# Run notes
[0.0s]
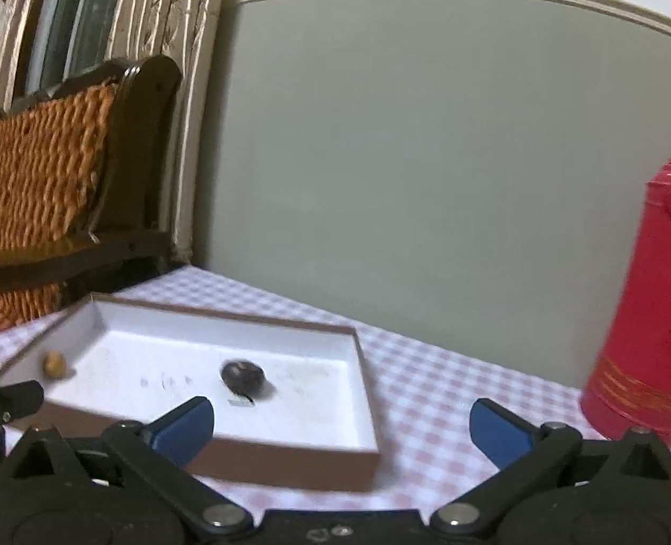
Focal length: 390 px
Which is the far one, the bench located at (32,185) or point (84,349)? the bench located at (32,185)
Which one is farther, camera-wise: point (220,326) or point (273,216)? point (273,216)
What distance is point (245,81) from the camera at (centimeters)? about 66.2 cm
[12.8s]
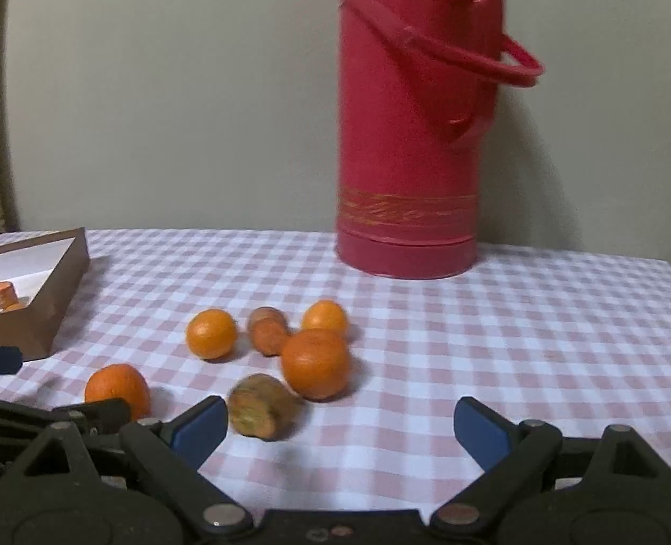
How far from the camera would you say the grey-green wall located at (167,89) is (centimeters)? about 49.2 cm
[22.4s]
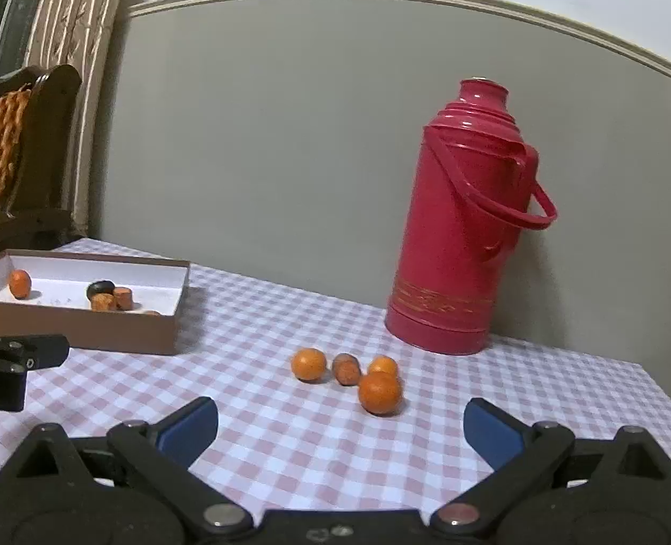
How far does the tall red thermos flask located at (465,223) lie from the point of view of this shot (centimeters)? about 46.6 cm
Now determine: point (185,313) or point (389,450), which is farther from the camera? point (185,313)
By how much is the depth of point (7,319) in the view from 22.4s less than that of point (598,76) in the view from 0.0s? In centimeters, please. 7.9 cm
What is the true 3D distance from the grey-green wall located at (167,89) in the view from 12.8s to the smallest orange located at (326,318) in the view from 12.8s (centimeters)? about 44.2 cm
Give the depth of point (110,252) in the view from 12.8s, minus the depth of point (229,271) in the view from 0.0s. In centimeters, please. -29.1 cm
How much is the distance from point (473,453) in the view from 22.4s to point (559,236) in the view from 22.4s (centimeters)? about 42.3 cm
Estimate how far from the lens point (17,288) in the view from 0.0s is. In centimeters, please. about 42.6 cm
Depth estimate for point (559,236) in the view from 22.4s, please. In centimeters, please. about 57.4 cm
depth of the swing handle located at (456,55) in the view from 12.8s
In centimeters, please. about 24.4 cm
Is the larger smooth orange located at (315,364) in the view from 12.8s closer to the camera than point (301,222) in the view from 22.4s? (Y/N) Y
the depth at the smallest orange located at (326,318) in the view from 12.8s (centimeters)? about 26.2 cm
